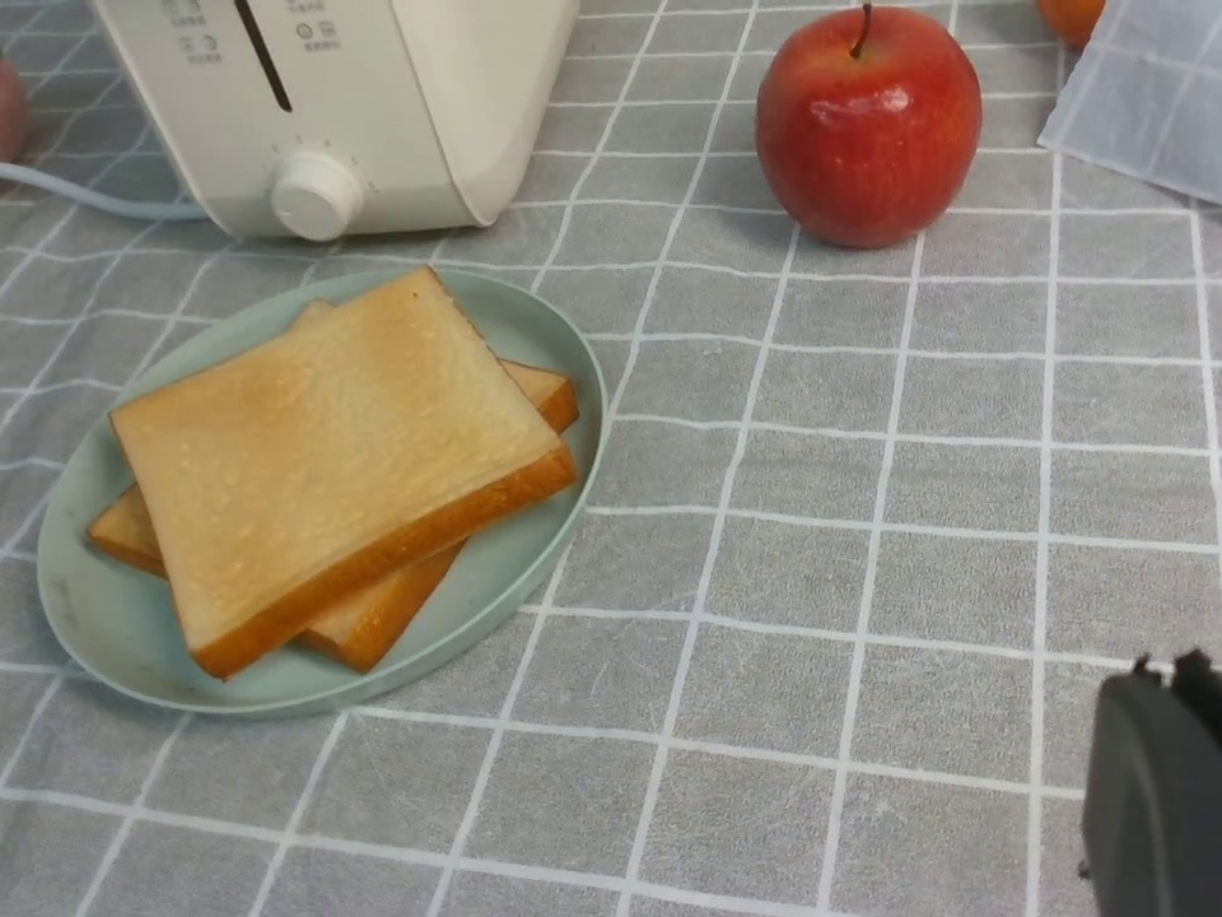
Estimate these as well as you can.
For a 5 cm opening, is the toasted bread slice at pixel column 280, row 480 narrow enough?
No
